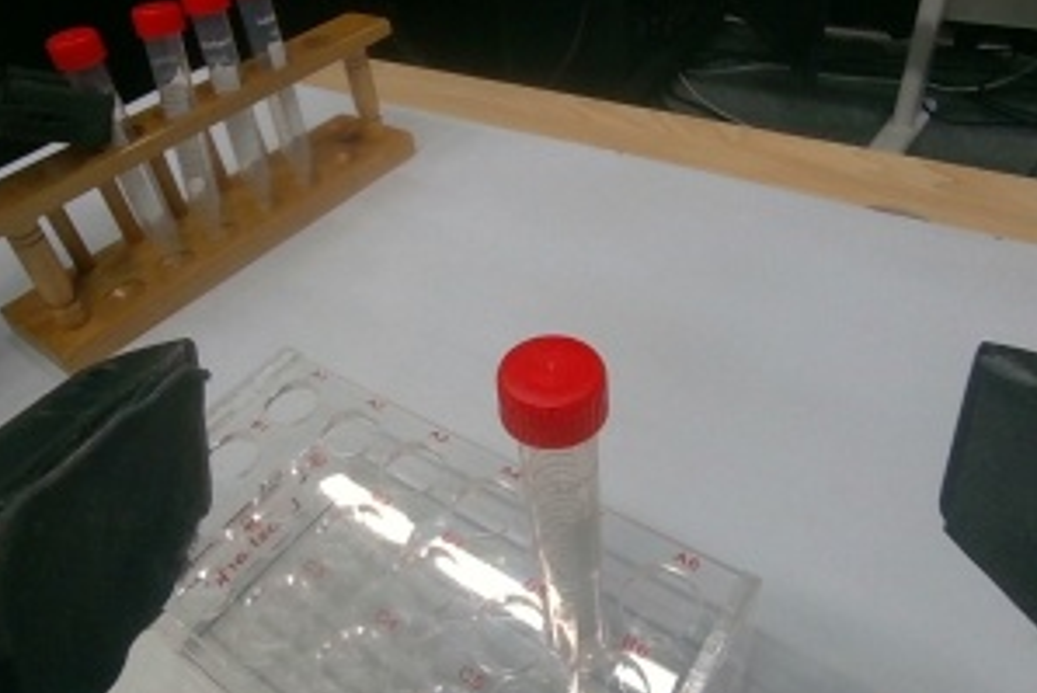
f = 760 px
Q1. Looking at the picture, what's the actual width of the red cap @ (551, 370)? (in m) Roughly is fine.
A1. 0.02

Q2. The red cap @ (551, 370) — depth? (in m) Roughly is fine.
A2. 0.14

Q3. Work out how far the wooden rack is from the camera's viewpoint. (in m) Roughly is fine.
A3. 0.38

